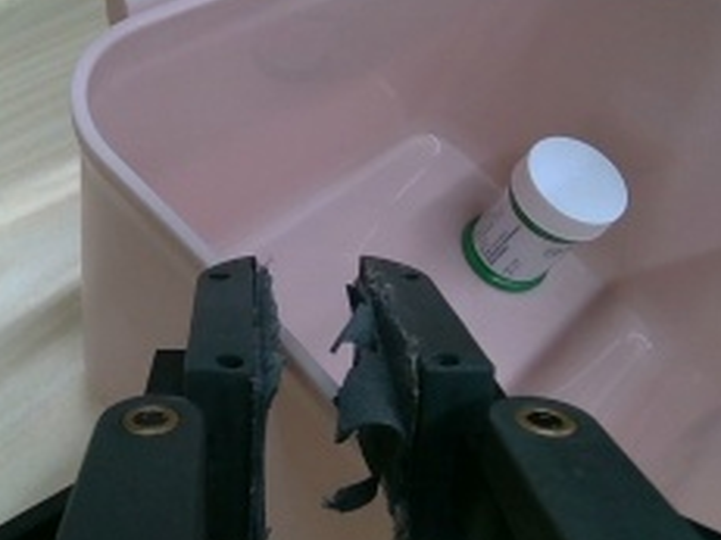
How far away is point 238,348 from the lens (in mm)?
79

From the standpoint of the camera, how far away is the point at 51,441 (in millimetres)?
201

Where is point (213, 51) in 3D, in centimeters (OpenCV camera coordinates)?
(-3.5, -5.2, 15.9)

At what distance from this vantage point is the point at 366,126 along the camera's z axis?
278mm

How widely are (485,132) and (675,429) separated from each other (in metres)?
0.146

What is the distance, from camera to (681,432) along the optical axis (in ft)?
0.958

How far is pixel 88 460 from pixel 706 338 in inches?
11.23

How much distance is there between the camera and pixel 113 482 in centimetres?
5.9

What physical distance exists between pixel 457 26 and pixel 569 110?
0.059 metres

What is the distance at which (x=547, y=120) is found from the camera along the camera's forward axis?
298 mm

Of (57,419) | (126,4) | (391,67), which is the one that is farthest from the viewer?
(391,67)

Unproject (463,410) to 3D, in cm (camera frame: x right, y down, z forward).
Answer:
(1.1, 1.6, 7.9)

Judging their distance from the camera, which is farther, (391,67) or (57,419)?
(391,67)

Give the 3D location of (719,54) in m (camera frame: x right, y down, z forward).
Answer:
(0.118, -0.072, 0.249)

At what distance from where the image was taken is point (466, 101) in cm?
31.0

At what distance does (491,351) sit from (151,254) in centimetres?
19.5

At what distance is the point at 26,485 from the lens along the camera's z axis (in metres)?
0.192

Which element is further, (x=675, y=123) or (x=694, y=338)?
(x=694, y=338)

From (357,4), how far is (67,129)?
13.8 cm

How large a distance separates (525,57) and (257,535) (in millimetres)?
252

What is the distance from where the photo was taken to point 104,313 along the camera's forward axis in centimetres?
16.7

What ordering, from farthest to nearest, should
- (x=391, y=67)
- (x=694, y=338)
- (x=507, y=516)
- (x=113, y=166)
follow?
1. (x=694, y=338)
2. (x=391, y=67)
3. (x=113, y=166)
4. (x=507, y=516)

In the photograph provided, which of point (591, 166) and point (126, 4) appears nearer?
point (126, 4)
